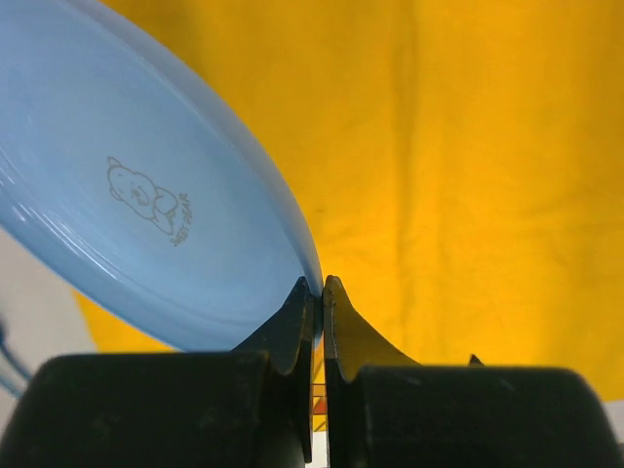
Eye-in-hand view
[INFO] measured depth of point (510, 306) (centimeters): 32.0
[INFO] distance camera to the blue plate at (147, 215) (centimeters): 16.9
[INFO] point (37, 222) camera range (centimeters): 18.7
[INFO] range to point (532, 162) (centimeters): 27.0
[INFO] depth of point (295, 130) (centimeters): 26.0
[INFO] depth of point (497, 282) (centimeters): 31.0
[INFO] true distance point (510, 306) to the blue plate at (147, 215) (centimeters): 29.2
